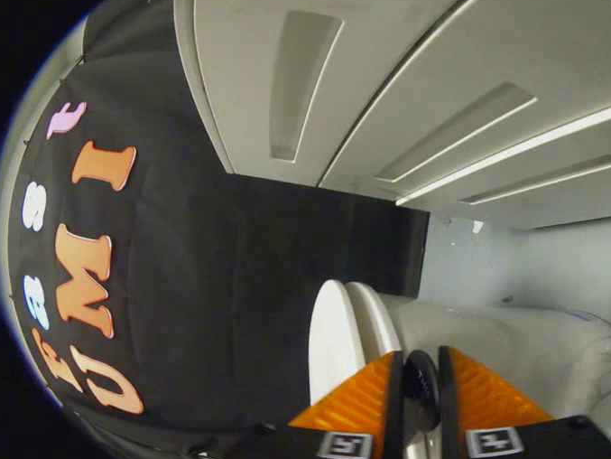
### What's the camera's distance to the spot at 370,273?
127.0cm

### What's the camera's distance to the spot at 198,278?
108.7cm

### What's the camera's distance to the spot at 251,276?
115.8cm

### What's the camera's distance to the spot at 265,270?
117.8cm

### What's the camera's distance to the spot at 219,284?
111.7cm

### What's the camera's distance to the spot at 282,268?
119.9cm

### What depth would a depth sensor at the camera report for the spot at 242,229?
114.2cm

